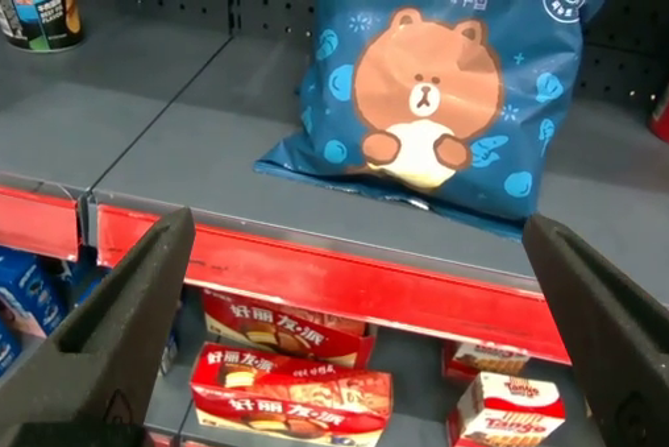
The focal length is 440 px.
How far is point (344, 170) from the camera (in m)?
0.286
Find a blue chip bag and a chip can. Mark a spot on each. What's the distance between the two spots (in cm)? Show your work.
Blue chip bag: pixel (436, 86), depth ≈ 25.9 cm
Chip can: pixel (38, 21), depth ≈ 38.6 cm
Difference across the image ≈ 33.6 cm
Depth difference = 38.6 - 25.9 = 12.7 cm
Distance = √(difference across the image² + depth difference²) = √(33.6² + 12.7²) = 35.9 cm
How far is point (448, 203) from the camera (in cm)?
30.6
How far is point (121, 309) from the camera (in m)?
0.085
